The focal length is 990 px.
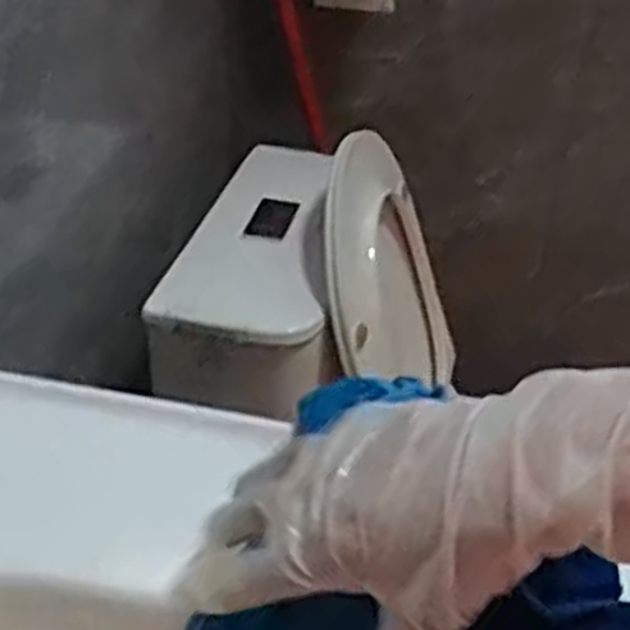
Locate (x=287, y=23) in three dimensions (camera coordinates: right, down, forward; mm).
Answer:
(-34, -363, 1226)

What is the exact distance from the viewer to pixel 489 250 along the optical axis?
1.745 metres

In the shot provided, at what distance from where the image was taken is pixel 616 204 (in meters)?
1.502

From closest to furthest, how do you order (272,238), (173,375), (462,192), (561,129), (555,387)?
(555,387) < (173,375) < (272,238) < (561,129) < (462,192)

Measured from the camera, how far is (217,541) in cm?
43.0

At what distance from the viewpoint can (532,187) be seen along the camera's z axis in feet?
5.192

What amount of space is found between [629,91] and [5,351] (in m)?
1.011

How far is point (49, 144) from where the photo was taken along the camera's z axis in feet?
2.814

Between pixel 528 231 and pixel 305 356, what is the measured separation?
0.828 meters

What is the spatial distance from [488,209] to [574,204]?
0.162 m

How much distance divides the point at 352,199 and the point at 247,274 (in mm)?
131

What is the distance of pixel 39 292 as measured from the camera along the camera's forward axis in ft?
2.766

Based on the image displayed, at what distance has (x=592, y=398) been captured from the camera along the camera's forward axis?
0.312m

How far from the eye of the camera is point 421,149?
1.614 meters

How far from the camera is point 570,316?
174.1cm

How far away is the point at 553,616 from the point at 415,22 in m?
1.058

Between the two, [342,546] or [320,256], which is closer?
[342,546]

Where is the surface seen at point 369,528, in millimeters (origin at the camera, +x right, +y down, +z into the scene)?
(19, 72, 336)

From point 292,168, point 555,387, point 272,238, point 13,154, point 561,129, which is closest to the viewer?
point 555,387

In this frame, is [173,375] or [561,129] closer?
[173,375]

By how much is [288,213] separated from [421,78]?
1.491 feet

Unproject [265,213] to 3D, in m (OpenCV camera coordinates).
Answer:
(-0.053, -0.111, 1.079)

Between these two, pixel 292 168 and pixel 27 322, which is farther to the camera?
pixel 292 168
